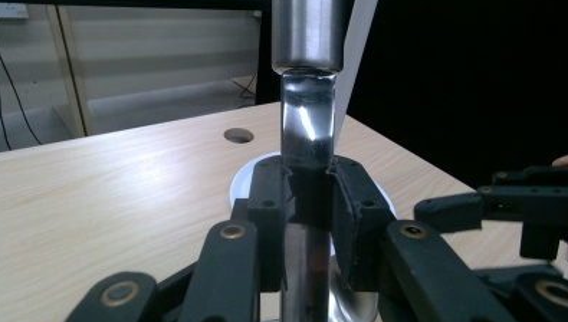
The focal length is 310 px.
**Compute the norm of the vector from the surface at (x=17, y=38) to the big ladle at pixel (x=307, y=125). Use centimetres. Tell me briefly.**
Looks like 139.5 cm.

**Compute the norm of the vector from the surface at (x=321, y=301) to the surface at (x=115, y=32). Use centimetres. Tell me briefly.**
Looks like 147.2 cm.

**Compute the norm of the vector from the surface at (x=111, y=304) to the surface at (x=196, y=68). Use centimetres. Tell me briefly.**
Looks like 166.9 cm.

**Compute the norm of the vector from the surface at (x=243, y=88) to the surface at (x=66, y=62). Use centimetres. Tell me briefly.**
Looks like 116.5 cm.

